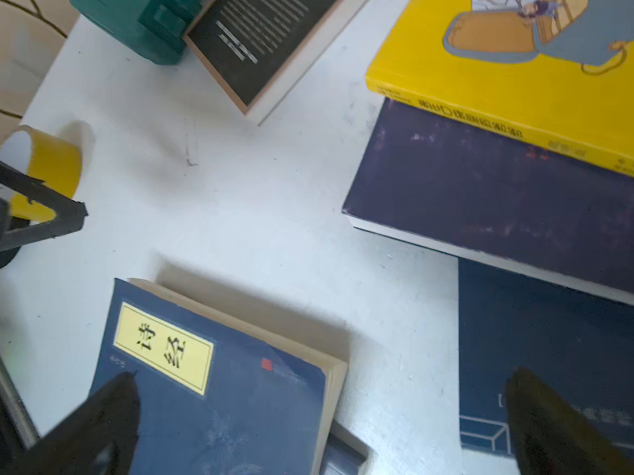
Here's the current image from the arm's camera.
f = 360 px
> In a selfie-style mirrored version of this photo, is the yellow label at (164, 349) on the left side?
no
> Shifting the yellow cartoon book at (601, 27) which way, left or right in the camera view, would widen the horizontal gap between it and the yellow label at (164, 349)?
right
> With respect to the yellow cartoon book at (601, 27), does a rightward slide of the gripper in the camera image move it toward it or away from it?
toward it
